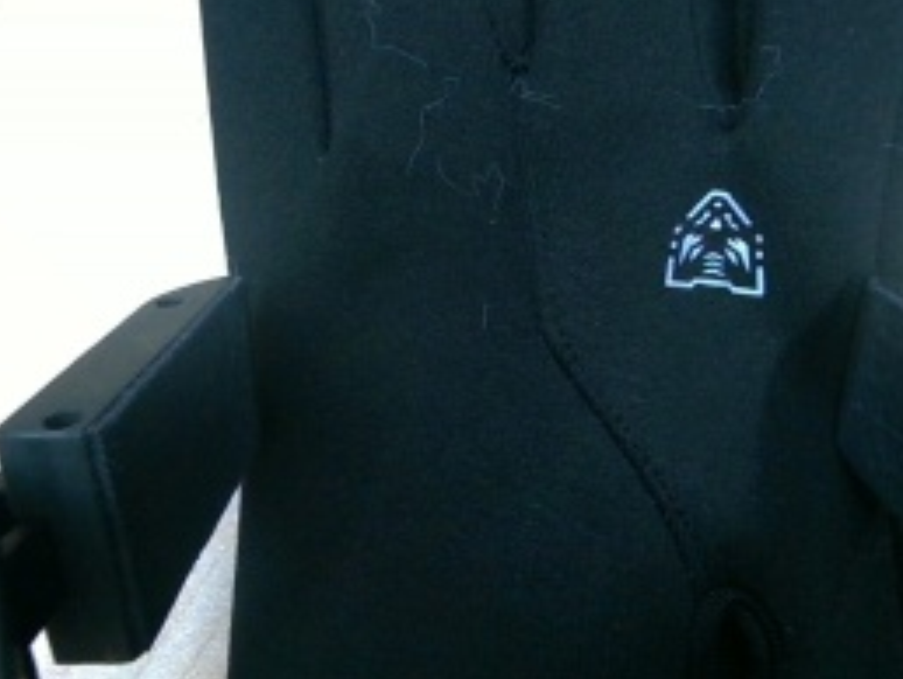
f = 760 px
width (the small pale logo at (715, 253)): 12 mm
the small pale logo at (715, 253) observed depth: 103 mm
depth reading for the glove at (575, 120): 106 mm
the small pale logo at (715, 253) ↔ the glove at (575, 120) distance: 27 mm
